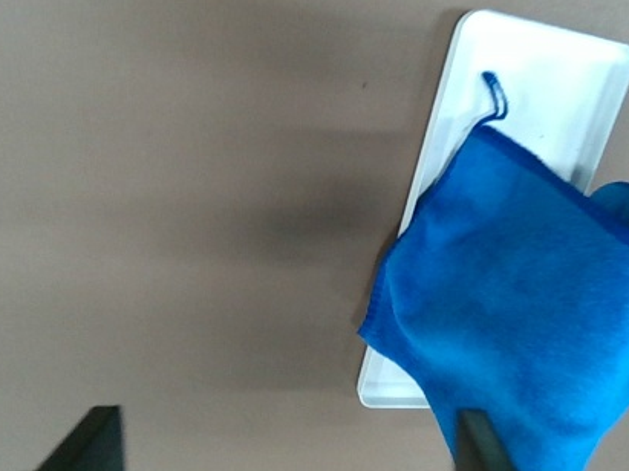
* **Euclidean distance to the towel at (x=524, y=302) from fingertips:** 13.1 cm
